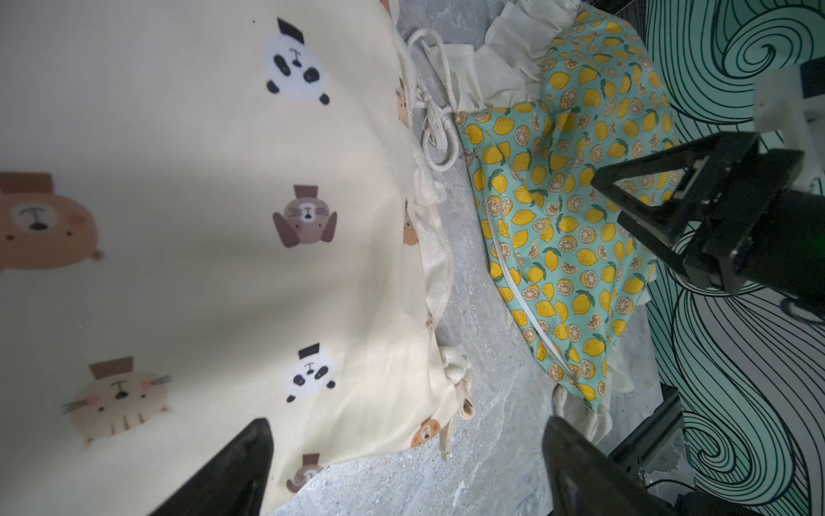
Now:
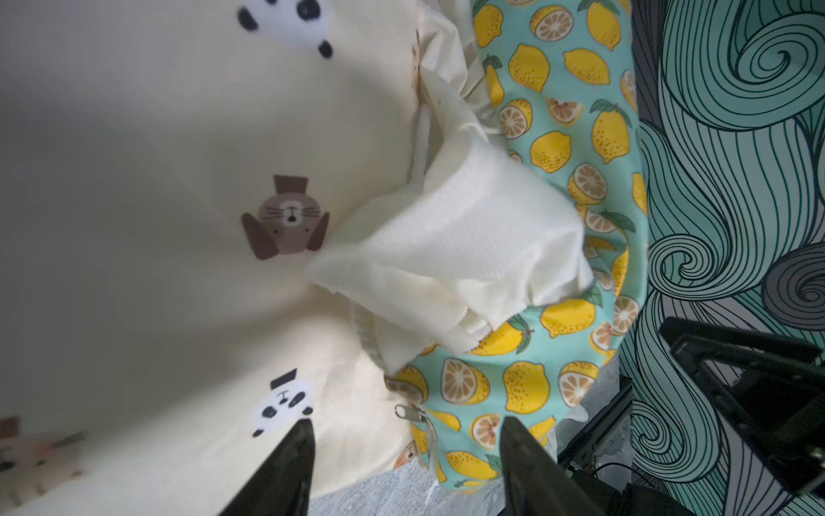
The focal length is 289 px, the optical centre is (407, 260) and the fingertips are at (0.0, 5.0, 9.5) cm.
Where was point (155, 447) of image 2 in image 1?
[216, 397]
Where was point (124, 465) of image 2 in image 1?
[195, 408]
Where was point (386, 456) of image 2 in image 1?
[401, 429]
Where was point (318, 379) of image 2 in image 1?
[338, 355]
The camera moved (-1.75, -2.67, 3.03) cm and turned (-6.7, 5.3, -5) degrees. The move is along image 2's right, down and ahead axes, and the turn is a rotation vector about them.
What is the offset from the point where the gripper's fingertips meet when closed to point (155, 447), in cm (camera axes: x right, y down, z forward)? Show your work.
Match in image 1: (216, 397)
Lens distortion: small
Corrected for the turn = (216, 397) rotated by (6.7, -5.3, 5) degrees = (175, 347)
Disparity in y = 347 - 447 = -100 px
Pixels from centre = 347 - 260 = 87 px
Depth = (focal length * move down - pixels from centre * move ahead) / disparity = (289 * (-2.67) - 87 * 3.03) / (-100) = (-771.63 - 263.61) / (-100) = -1035.24 / (-100) = 10.4 cm
Right of the camera ~ -9.1 cm
Down from the camera ~ 6.3 cm
Offset = (right, down, depth) - fingertips = (-9.1, 6.3, 10.4) - (0.0, 5.0, 9.5) = (-9.1, 1.3, 0.9) cm
Between the fingers? no
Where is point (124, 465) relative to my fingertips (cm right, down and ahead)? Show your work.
Match in image 1: (195, 408)
Lens distortion: small
Corrected for the turn = (195, 408) rotated by (6.7, -5.3, 5) degrees = (152, 357)
Disparity in y = 357 - 465 = -108 px
Pixels from centre = 357 - 260 = 97 px
Depth = (focal length * move down - pixels from centre * move ahead) / disparity = (289 * (-2.67) - 97 * 3.03) / (-108) = (-771.63 - 293.91) / (-108) = -1065.54 / (-108) = 9.9 cm
Right of the camera ~ -9.8 cm
Down from the camera ~ 6.6 cm
Offset = (right, down, depth) - fingertips = (-9.8, 6.6, 9.9) - (0.0, 5.0, 9.5) = (-9.8, 1.6, 0.4) cm
Between the fingers? no
